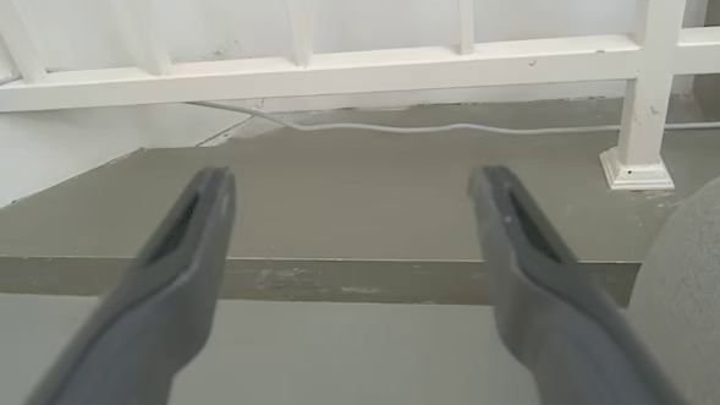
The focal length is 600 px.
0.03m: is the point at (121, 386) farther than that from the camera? yes
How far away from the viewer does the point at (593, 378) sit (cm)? Close to 7.5cm.
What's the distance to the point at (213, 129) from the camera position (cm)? Looks like 100.8cm.
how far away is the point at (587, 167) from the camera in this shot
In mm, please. The point at (587, 167) sits about 785mm away.
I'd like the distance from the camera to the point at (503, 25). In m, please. I'd estimate 0.897m.
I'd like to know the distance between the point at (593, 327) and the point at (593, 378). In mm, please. Somewhere around 7mm.
